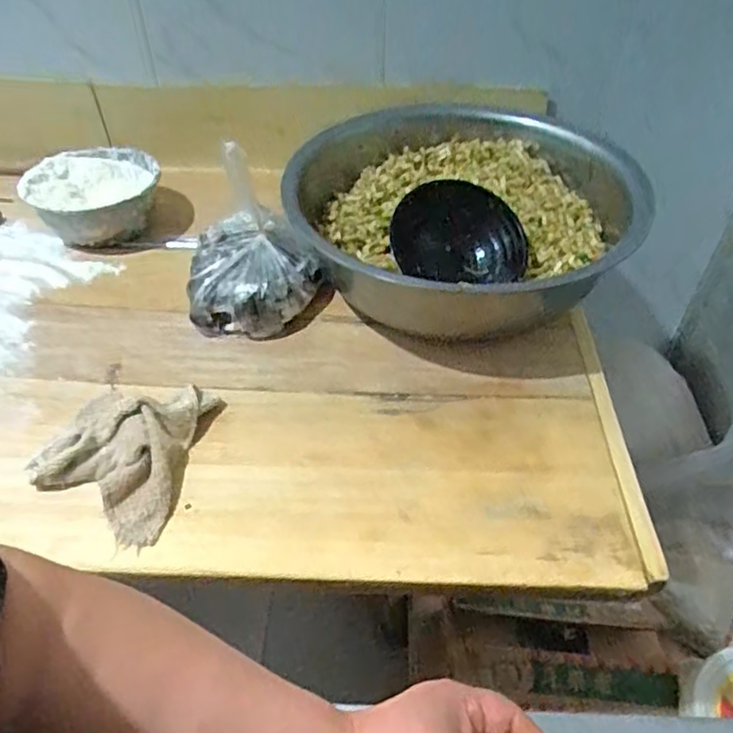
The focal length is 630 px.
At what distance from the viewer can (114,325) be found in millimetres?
954

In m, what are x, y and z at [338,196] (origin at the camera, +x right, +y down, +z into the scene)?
(-0.044, -0.265, 0.981)

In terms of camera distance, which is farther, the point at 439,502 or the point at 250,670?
the point at 439,502

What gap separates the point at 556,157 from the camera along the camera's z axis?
981 mm

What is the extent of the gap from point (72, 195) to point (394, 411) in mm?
688

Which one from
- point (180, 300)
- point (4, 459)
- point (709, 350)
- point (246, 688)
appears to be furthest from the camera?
point (709, 350)

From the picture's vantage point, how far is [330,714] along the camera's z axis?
327 mm

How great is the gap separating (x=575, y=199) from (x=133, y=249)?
0.73 meters

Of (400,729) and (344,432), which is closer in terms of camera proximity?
(400,729)

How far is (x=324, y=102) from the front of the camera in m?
1.18

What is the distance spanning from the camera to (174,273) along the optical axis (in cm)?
100.6

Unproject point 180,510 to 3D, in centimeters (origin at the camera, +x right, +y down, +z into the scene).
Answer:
(-20.6, 16.0, 69.8)

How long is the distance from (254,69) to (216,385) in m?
0.58

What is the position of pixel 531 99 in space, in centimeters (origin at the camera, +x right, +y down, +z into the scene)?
(25.8, -41.8, 98.3)

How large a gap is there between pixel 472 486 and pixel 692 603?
0.72m

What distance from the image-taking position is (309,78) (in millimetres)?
1129

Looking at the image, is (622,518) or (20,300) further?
(20,300)

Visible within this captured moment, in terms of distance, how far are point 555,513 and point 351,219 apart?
523 mm

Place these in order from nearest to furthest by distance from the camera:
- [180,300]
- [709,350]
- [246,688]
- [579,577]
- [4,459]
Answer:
1. [246,688]
2. [579,577]
3. [4,459]
4. [180,300]
5. [709,350]

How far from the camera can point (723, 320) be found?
4.589ft

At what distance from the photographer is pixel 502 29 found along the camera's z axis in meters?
1.22

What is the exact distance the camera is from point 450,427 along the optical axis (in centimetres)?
76.3

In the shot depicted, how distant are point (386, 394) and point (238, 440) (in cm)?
19.8
